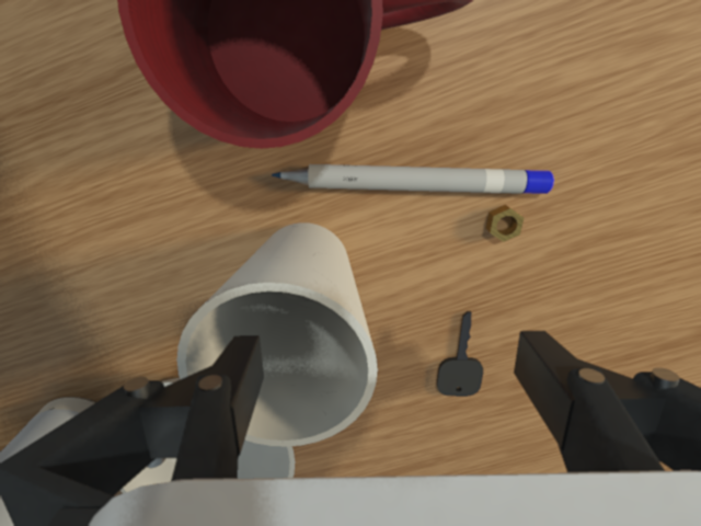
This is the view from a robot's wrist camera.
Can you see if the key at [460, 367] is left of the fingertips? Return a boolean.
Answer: False
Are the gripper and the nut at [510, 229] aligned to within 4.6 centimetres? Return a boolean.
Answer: False
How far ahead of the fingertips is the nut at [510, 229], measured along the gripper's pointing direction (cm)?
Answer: 11.9 centimetres
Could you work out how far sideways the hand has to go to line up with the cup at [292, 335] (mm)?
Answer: Left 39 millimetres
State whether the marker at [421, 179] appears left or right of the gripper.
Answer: Right
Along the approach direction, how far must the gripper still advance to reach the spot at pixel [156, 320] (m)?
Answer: 0.127 metres
